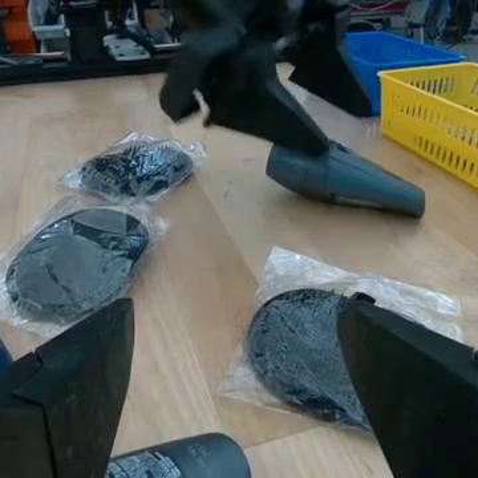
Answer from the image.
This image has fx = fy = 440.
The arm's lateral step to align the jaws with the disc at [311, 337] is 4.6 cm to the right.
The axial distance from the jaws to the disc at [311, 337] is 8.2 cm.
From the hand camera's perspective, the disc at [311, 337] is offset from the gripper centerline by 5.9 cm down.
